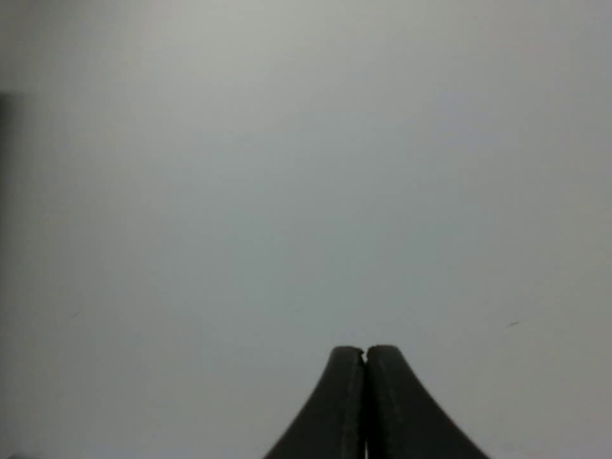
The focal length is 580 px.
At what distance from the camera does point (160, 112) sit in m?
0.342

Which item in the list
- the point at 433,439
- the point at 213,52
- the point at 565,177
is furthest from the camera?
the point at 213,52

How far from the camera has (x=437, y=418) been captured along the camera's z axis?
0.277 ft

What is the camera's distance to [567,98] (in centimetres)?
28.1

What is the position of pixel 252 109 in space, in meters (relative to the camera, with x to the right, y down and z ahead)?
(-0.030, -0.066, 0.325)

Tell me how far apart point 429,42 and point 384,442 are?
254 millimetres

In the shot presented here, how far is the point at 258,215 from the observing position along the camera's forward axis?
32.3 cm

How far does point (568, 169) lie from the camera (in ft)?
0.920

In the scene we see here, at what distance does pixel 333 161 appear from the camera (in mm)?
311

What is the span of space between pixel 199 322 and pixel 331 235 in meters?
0.092

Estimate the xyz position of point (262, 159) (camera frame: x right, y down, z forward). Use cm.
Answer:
(-2.4, -3.9, 32.3)

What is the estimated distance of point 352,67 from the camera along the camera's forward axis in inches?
12.19

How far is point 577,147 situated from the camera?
279 millimetres

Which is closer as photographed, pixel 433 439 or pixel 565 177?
pixel 433 439

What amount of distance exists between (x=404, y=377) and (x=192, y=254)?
0.249 metres

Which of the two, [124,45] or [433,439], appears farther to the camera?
[124,45]

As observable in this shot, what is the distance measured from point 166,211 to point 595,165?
232mm

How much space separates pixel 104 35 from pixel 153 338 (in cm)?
18.1

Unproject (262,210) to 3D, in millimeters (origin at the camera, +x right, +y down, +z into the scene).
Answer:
(-24, -10, 322)

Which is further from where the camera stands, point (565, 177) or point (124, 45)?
point (124, 45)

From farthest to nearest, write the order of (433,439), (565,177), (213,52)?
(213,52), (565,177), (433,439)

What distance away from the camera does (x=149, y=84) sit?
344mm

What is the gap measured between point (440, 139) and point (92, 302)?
0.223 metres
